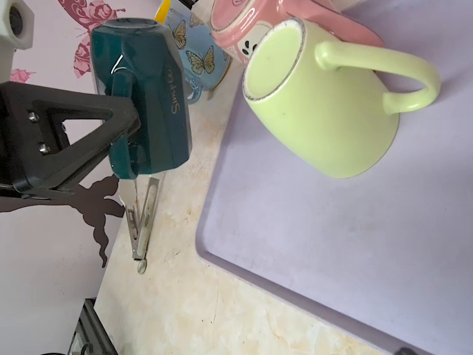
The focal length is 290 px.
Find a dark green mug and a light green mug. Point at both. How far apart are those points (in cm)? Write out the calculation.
Dark green mug: pixel (136, 64), depth ~ 22.7 cm
Light green mug: pixel (317, 95), depth ~ 18.7 cm
Offset across the image ~ 13.5 cm
Depth offset = 22.7 - 18.7 = 4.0 cm
Distance = sqrt(offset across the image**2 + depth offset**2) = sqrt(13.5**2 + 4.0**2) = 14.1 cm
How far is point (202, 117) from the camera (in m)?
0.51
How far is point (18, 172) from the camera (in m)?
0.19
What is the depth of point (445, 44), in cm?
21.7
